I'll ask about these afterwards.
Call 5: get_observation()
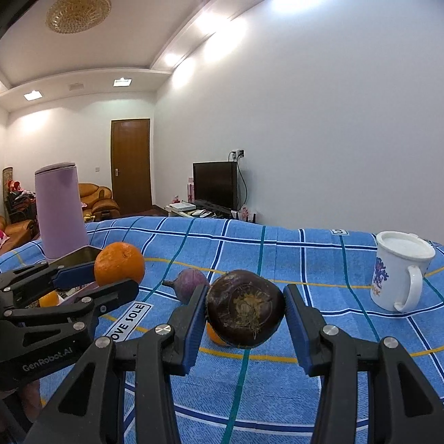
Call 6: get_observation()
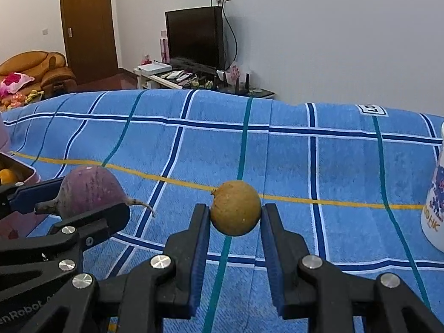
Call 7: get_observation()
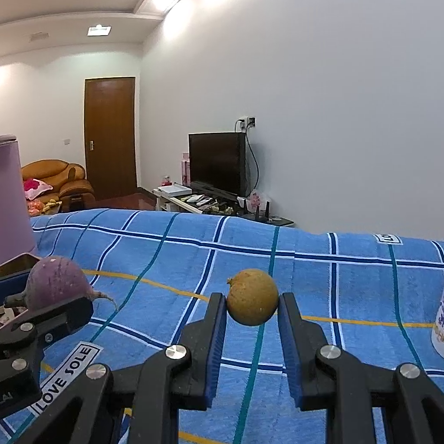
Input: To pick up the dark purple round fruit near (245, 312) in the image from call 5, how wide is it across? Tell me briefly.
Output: Somewhere near 41 millimetres.
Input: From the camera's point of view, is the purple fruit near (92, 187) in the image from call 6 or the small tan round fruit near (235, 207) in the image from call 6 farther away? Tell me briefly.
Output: Looks like the purple fruit.
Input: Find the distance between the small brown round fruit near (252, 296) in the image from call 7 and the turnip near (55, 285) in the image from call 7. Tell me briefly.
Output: Around 113 millimetres, point to point.
